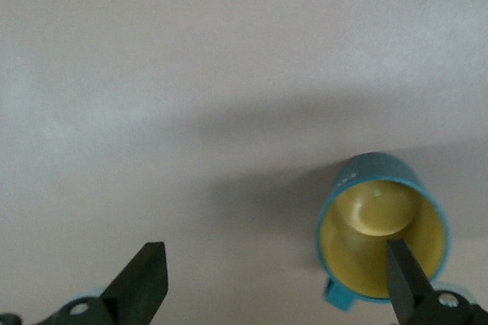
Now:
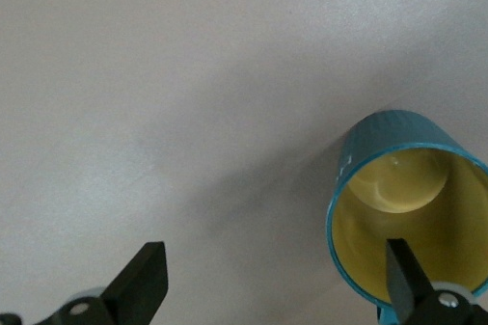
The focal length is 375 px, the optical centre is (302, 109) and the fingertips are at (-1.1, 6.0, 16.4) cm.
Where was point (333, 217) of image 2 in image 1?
[324, 218]
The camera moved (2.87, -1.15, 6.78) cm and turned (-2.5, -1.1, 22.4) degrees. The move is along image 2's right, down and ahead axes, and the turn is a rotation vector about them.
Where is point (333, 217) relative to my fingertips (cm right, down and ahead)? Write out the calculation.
In image 1: (324, 218)
Lens distortion: small
Corrected for the turn = (324, 218) rotated by (2.5, 1.1, -22.4) degrees = (367, 183)
Shift in x = 367 - 333 = 34 px
Pixels from centre = 367 - 302 = 65 px
Depth = (focal length * move right - pixels from centre * move ahead) / shift = (375 * 2.87 - 65 * 6.78) / 34 = (1076.25 - 440.7) / 34 = 635.55 / 34 = 18.7 cm
Right of the camera = (x - centre x) * depth / focal length = (333 - 302) * 18.7 / 375 = 1.5 cm
Down from the camera = (y - centre y) * depth / focal length = (217 - 109) * 18.7 / 375 = 5.4 cm
From the fingertips = (right, down, depth) - fingertips = (1.5, 5.4, 18.7) - (-1.1, 6.0, 16.4) = (2.6, -0.6, 2.3) cm
Between the fingers? no
